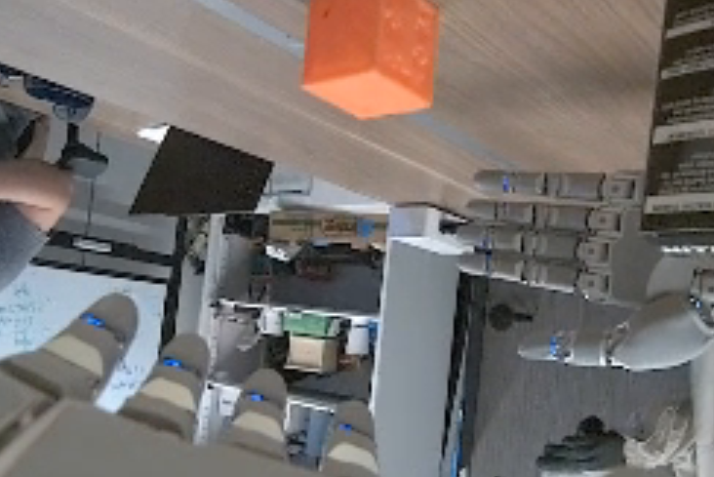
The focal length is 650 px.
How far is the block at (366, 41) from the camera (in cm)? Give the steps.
Actual span ≈ 7.4 cm
Edges: (305, 37), (437, 47)
Apparent span = √((437 − 305)² + (47 − 37)²) = 132 px
Distance from the camera = focal length × actual span / apparent span = 650 × 7.4 / 132 = 36.4 cm
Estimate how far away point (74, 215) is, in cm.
218.1
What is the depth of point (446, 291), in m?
2.295
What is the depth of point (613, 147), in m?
0.592
